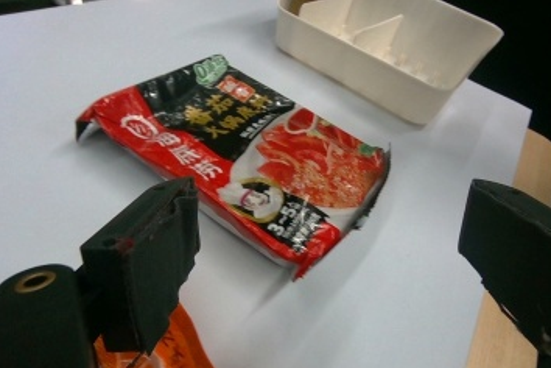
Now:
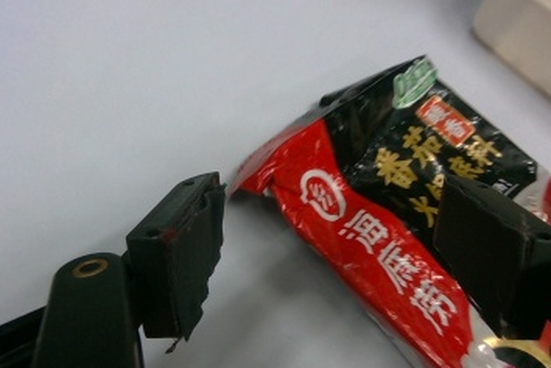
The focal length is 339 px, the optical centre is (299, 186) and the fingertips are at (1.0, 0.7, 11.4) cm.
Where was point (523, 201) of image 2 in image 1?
[278, 120]
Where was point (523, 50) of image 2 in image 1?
[306, 52]
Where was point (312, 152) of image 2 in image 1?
[130, 106]
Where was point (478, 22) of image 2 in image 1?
[278, 40]
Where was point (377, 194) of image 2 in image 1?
[181, 127]
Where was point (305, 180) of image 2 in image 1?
[126, 120]
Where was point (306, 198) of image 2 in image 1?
[125, 126]
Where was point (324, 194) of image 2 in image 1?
[141, 127]
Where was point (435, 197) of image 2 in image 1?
[222, 126]
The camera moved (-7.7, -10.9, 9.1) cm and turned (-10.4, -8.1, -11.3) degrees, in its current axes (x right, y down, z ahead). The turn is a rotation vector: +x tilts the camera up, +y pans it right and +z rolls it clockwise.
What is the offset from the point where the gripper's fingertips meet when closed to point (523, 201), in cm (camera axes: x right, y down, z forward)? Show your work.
Match in image 1: (278, 120)
Lens distortion: small
Without the rotation = (278, 120) rotated by (10.4, 8.1, 11.3) degrees = (346, 55)
Shift in x = 346 - 523 = -177 px
Pixels from centre = 346 - 299 = 47 px
Depth = (focal length * move right - pixels from centre * move ahead) / shift = (339 * (-7.7) - 47 * 9.1) / (-177) = (-2610.3 - 427.7) / (-177) = -3038 / (-177) = 17.2 cm
Right of the camera = (x - centre x) * depth / focal length = (523 - 299) * 17.2 / 339 = 11.4 cm
Down from the camera = (y - centre y) * depth / focal length = (201 - 186) * 17.2 / 339 = 0.8 cm
Offset = (right, down, depth) - fingertips = (11.4, 0.8, 17.2) - (1.0, 0.7, 11.4) = (10.4, 0.1, 5.8) cm
Would the fingertips close on that exact spot? no
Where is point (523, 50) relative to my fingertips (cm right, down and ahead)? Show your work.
Match in image 1: (306, 52)
Lens distortion: small
Without the rotation = (306, 52) rotated by (10.4, 8.1, 11.3) degrees = (393, -19)
Shift in x = 393 - 523 = -130 px
Pixels from centre = 393 - 299 = 94 px
Depth = (focal length * move right - pixels from centre * move ahead) / shift = (339 * (-7.7) - 94 * 9.1) / (-130) = (-2610.3 - 855.4) / (-130) = -3465.7 / (-130) = 26.7 cm
Right of the camera: about 17.9 cm
Down from the camera: about -10.7 cm
Offset = (right, down, depth) - fingertips = (17.9, -10.7, 26.7) - (1.0, 0.7, 11.4) = (16.9, -11.4, 15.3) cm
Would the fingertips close on that exact spot? no
